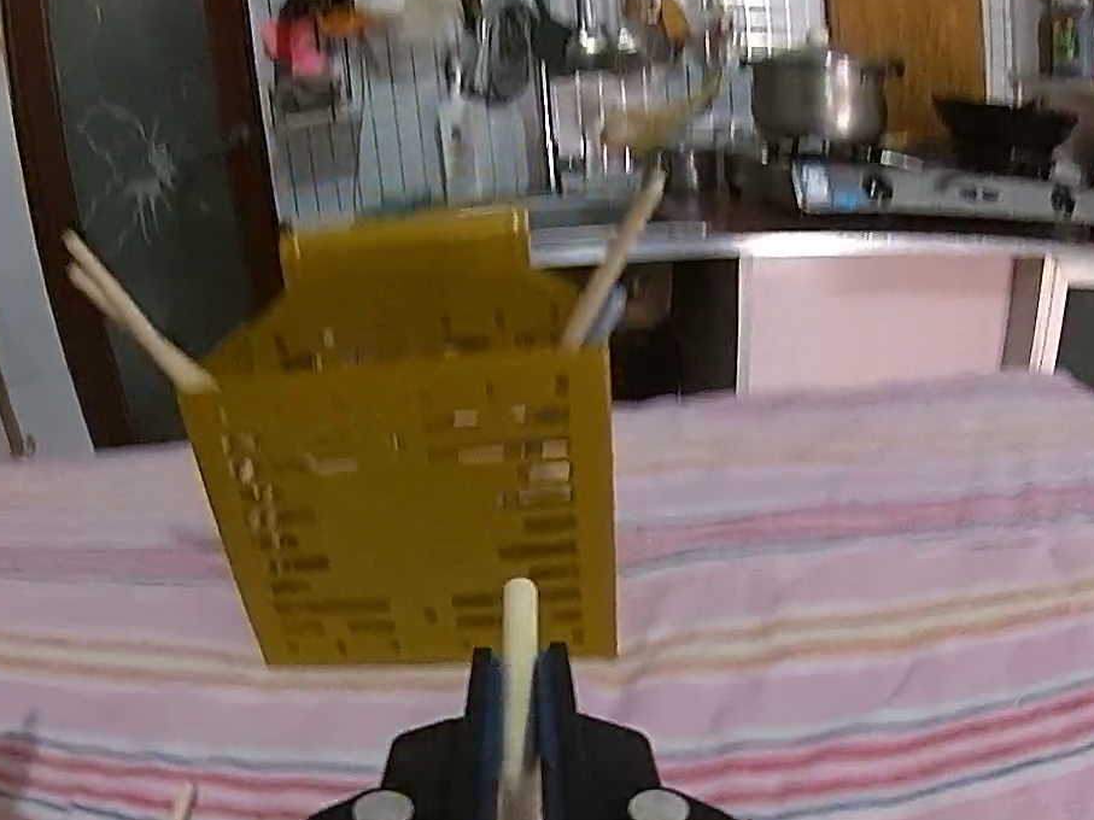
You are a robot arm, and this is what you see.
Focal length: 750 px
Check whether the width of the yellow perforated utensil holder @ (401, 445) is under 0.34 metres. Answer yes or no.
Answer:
Yes.
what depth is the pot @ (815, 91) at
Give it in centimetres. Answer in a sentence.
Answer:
The distance from the camera to the pot @ (815, 91) is 102.2 centimetres.
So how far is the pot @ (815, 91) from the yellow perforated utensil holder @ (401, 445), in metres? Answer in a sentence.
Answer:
The direct distance between the pot @ (815, 91) and the yellow perforated utensil holder @ (401, 445) works out to 1.116 metres.
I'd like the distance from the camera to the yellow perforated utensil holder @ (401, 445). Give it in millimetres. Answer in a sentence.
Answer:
The range from the camera to the yellow perforated utensil holder @ (401, 445) is 253 millimetres.
